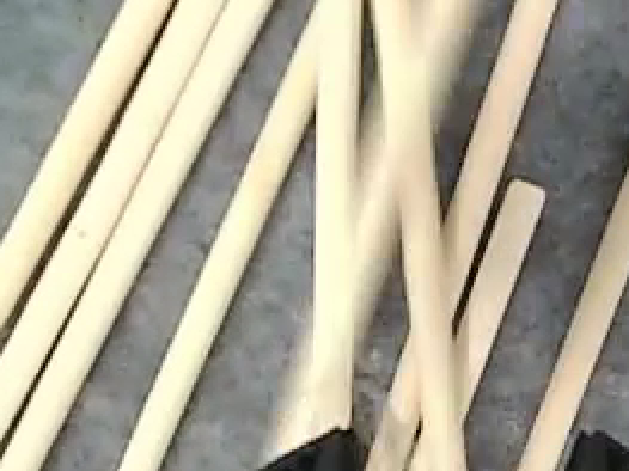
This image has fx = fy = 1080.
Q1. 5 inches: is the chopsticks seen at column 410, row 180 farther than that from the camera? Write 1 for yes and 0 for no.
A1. 1

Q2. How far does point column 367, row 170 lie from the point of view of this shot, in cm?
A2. approximately 16.8 centimeters

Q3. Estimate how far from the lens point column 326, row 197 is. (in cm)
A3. approximately 16.8 centimeters

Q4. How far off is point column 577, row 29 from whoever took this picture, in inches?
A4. approximately 6.5 inches

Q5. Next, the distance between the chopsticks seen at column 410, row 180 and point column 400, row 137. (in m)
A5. approximately 0.007 meters

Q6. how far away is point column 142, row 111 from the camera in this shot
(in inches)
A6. approximately 6.6 inches

